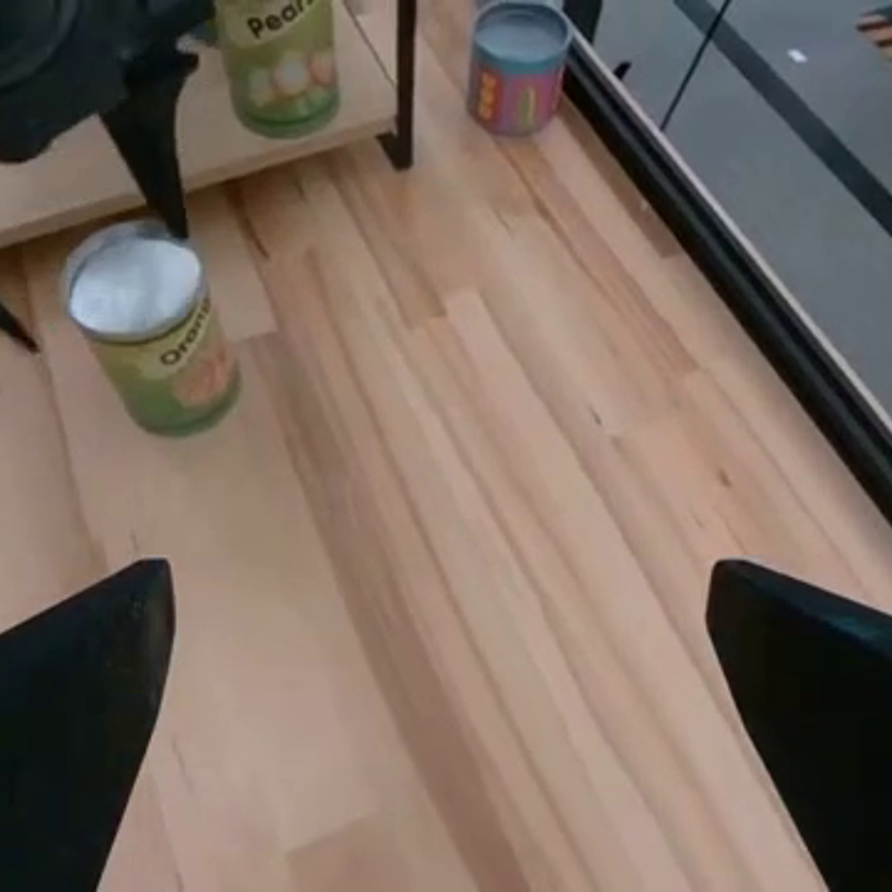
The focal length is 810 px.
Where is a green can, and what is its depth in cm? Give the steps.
Position in the image: (298, 83)
Endpoints: (227, 71), (336, 64)
Span in the image = √((336 − 227)² + (71 − 64)²) = 109 px
True span ≈ 6.3 cm
Depth = focal length × true span ÷ span in the image = 810 × 6.3 ÷ 109 = 46.8 cm
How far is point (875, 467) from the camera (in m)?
0.417
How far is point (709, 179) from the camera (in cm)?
164.7
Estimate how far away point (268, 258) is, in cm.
50.7
